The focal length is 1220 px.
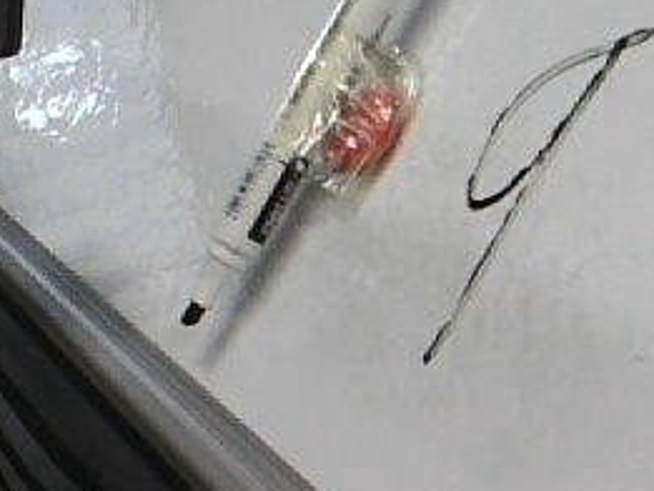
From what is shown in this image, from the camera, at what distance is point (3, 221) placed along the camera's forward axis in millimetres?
523

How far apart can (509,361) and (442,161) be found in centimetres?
7.2

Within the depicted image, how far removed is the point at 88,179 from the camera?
481 mm

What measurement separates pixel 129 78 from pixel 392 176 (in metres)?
0.18

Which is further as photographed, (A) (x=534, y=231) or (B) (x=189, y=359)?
(B) (x=189, y=359)

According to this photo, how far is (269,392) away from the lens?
34.4 centimetres

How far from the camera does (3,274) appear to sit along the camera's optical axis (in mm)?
490

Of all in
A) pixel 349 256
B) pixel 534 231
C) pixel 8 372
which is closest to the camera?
pixel 534 231

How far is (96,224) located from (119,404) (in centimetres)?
9.3

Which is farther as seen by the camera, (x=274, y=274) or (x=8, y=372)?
(x=8, y=372)

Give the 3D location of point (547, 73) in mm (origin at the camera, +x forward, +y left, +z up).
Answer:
(322, -57, 44)

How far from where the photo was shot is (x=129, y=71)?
1.629 feet

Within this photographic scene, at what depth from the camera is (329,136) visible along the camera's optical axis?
0.35m

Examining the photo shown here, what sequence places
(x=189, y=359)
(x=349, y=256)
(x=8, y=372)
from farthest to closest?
(x=8, y=372), (x=189, y=359), (x=349, y=256)

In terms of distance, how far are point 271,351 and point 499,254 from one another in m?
0.08

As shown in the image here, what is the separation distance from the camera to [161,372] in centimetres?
38.5

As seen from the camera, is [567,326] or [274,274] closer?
[567,326]

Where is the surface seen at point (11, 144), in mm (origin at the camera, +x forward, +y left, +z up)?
(550, 137, 43)

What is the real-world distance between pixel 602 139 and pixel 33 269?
0.843 ft

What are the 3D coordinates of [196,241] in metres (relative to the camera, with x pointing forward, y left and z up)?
(0.406, 0.043, 0.001)

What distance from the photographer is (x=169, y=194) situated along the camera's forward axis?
1.420ft

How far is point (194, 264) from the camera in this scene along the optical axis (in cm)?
40.1
